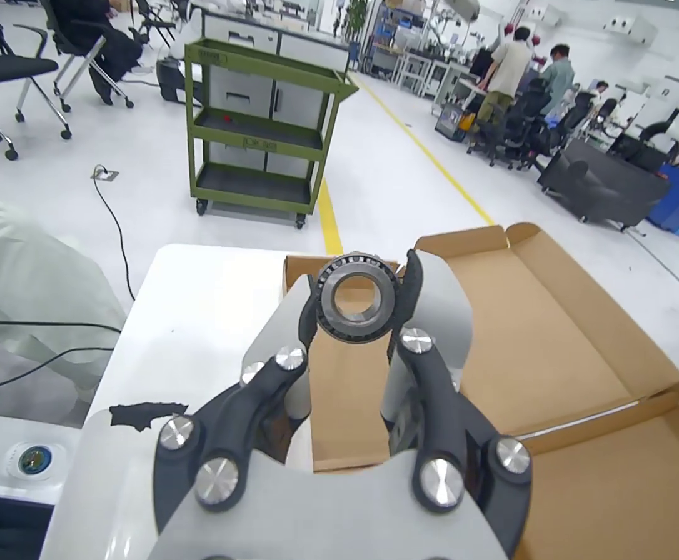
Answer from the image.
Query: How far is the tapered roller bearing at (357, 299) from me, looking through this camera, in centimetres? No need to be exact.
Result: Roughly 54 centimetres from the viewpoint.
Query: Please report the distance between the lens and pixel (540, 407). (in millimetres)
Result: 351 millimetres.
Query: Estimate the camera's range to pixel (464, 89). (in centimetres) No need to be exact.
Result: Roughly 363 centimetres from the viewpoint.
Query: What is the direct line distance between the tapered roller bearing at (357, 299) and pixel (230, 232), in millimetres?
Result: approx 1173 millimetres
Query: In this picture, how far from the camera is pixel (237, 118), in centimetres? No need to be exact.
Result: Somewhere near 147 centimetres.
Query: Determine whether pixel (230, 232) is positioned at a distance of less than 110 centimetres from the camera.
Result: no
